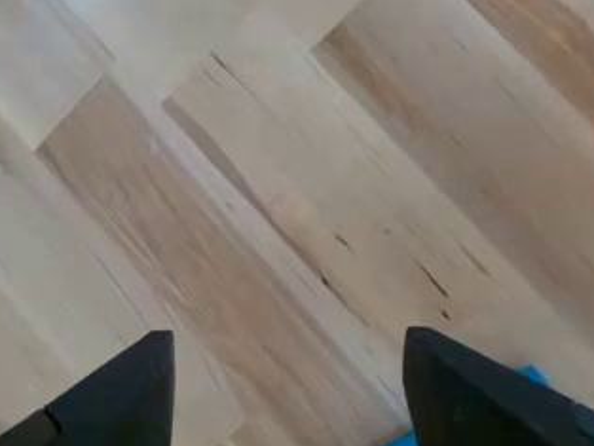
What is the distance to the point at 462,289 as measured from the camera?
0.649 feet

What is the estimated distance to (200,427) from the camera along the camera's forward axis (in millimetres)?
207

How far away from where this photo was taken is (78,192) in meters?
0.209

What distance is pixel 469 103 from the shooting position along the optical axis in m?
0.196

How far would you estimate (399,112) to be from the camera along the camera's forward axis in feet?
0.650

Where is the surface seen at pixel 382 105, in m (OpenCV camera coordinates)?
(0.026, -0.037, 0.199)

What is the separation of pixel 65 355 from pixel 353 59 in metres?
0.141

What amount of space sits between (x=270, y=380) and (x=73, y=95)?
119 mm

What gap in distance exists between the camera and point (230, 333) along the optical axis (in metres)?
0.205

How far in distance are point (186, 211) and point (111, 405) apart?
0.135 m

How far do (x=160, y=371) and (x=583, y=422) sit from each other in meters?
0.055

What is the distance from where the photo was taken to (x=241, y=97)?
7.97 inches

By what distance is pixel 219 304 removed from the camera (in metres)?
0.205

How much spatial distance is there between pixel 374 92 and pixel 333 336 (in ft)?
0.260

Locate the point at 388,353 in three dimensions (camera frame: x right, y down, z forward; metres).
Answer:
(0.029, 0.042, 0.201)

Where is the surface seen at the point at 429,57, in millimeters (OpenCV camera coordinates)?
(40, -51, 197)

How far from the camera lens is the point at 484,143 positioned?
0.196 meters
